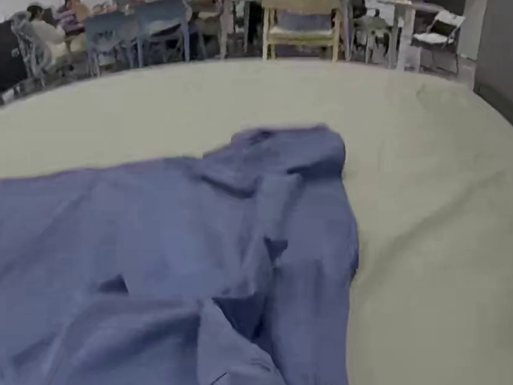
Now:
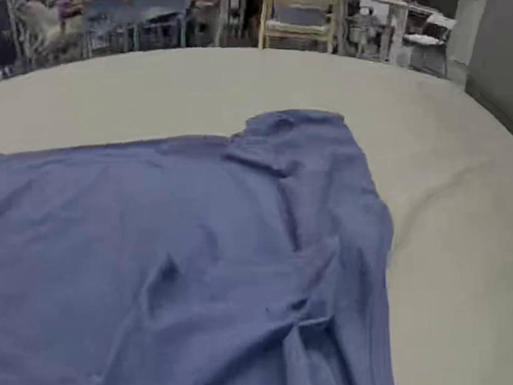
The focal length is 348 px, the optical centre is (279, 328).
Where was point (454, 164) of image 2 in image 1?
[458, 176]
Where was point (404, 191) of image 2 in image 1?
[399, 211]
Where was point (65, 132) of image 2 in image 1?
[49, 164]
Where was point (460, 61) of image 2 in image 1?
[471, 58]
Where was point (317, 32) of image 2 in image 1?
[323, 37]
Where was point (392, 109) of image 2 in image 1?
[392, 117]
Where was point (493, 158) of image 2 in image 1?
[504, 165]
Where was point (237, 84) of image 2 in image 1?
[227, 99]
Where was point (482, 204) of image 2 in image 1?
[489, 224]
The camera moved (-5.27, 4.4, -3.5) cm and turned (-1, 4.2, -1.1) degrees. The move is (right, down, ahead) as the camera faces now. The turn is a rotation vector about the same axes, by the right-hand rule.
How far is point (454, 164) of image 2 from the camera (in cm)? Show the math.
In image 1: (458, 176)
Lens distortion: too large to triangulate
Depth by eye ≈ 48.7 cm
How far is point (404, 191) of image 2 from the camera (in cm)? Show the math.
In image 1: (399, 211)
Lens distortion: too large to triangulate
Depth by eye ≈ 41.2 cm
